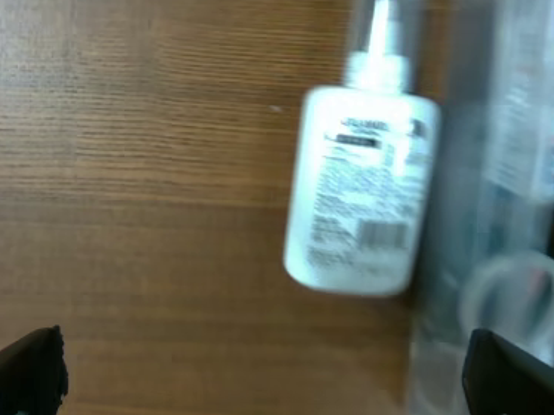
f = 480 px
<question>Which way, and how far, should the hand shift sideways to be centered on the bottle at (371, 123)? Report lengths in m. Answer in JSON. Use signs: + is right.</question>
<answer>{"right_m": 0.046}</answer>
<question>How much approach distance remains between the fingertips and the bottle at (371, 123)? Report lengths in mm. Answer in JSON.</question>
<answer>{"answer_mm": 133}</answer>
